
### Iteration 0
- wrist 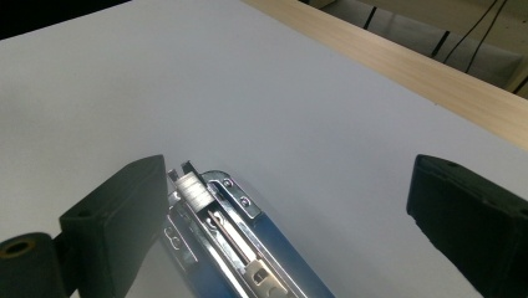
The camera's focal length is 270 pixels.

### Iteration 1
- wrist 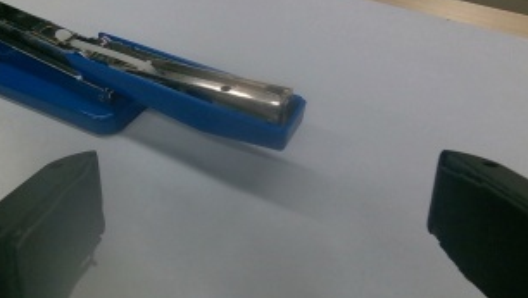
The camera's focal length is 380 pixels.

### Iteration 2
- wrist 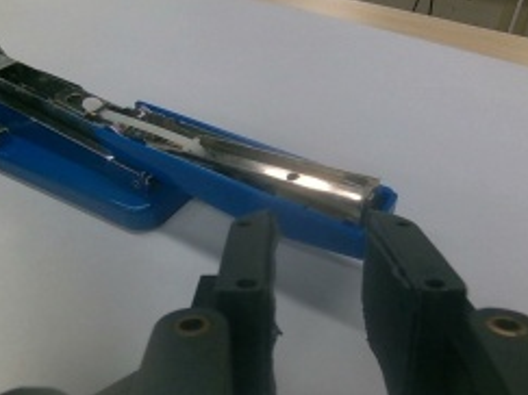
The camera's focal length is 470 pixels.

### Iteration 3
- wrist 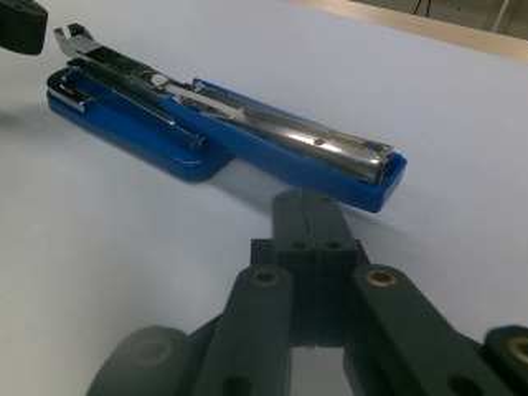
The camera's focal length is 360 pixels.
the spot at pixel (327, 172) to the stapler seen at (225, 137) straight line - 52mm.
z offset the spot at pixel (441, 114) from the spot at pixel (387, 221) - 55mm.
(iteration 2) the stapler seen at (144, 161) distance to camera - 178mm.
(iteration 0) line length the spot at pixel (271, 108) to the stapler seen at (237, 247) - 135mm.
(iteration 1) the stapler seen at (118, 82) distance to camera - 167mm.
